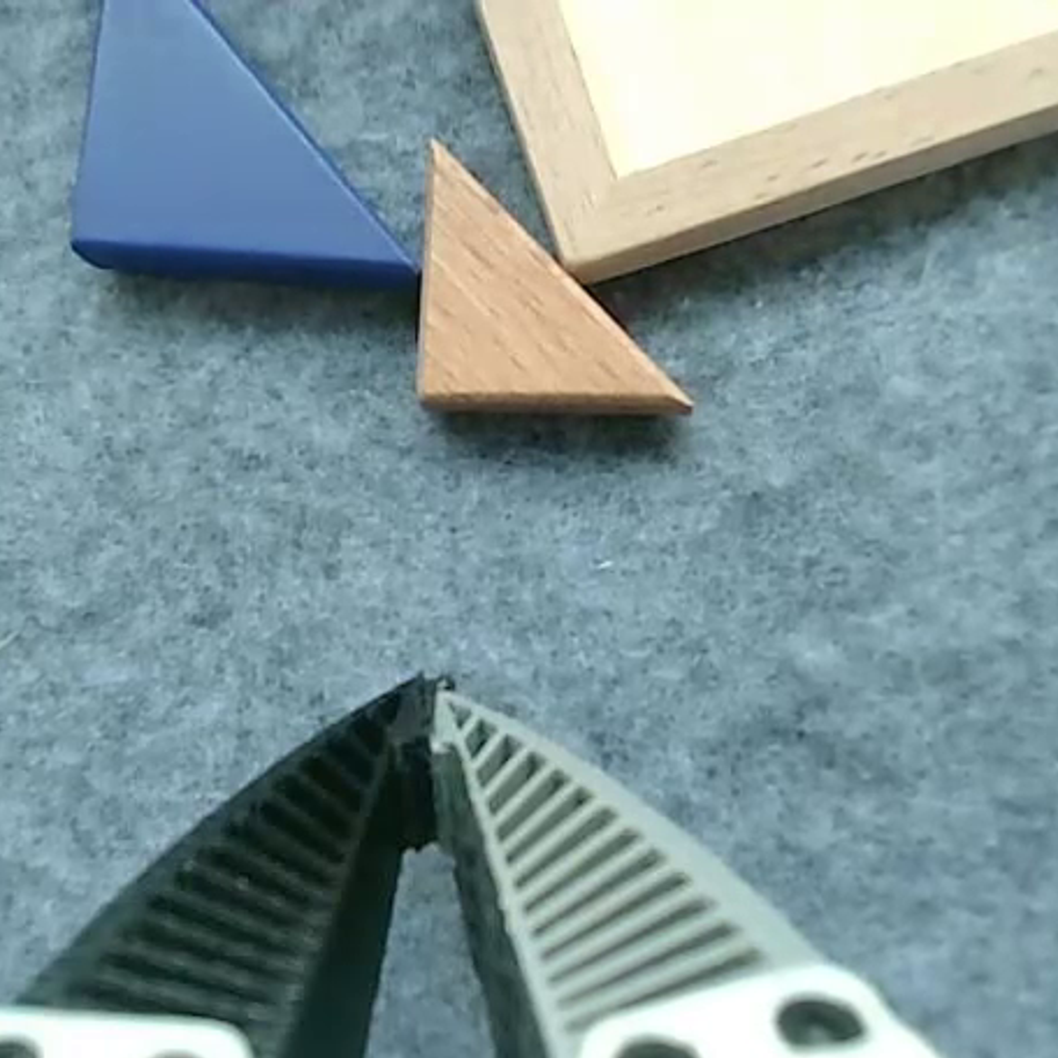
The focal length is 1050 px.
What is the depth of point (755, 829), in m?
0.129
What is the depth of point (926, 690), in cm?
12.8
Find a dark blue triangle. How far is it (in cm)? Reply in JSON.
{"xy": [203, 179], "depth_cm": 13.7}
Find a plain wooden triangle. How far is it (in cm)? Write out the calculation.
Location: (518, 337)
Endpoints: (429, 405), (565, 272)
Apparent size = √((565 − 429)² + (405 − 272)²) = 190 px
True size ≈ 2.3 cm
Depth = focal length × true size ÷ apparent size = 1050 × 2.3 ÷ 190 = 12.7 cm
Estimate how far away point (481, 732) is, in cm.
11.9
